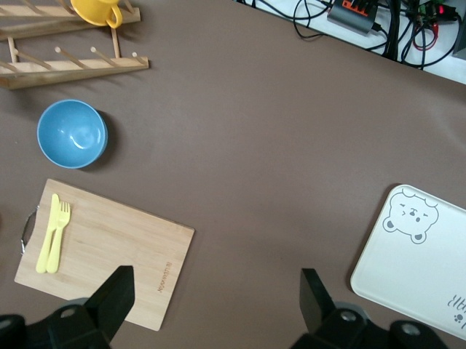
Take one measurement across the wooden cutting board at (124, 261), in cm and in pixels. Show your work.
True size: about 32.5 cm
Edge pixels: (33, 230), (176, 280)
Apparent size = sqrt((176 - 33)^2 + (280 - 230)^2) = 151 px
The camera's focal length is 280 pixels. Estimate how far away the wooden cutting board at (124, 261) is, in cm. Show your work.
Depth = focal length * true size / apparent size = 280 * 32.5 / 151 = 60.3 cm
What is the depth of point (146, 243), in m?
0.603
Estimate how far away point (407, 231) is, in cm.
62.0
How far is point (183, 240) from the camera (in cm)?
60.3
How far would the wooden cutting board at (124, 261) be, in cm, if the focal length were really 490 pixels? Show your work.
Depth = focal length * true size / apparent size = 490 * 32.5 / 151 = 105.5 cm
